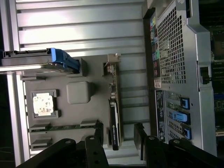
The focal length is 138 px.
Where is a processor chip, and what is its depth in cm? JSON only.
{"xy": [43, 104], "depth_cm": 30.2}
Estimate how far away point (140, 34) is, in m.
0.321
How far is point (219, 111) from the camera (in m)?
0.312
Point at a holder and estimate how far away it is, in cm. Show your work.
Location: (79, 92)
Opposite edges: (77, 81), (79, 103)
Size in the image = √((79 - 77)² + (103 - 81)²) = 22 px
Actual size ≈ 2.9 cm
Distance from the camera = focal length × actual size / size in the image = 138 × 2.9 / 22 = 18.2 cm
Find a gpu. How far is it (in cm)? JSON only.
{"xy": [115, 117], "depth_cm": 24.5}
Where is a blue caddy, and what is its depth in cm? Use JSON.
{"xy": [52, 60], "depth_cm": 15.9}
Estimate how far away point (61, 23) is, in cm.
31.7
